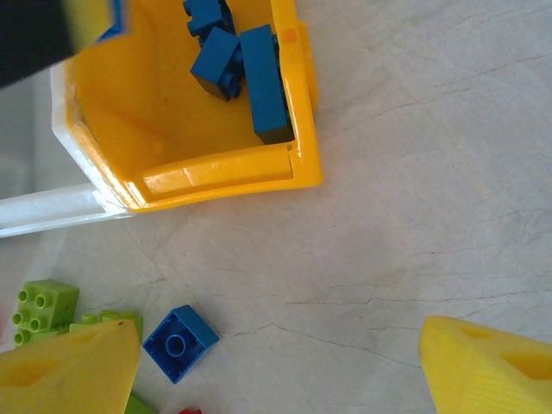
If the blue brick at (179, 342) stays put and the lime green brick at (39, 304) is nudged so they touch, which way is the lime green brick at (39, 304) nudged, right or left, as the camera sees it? Right.
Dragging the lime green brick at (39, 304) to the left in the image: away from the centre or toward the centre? Away from the centre.
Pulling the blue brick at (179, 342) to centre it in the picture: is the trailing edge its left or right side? Left.
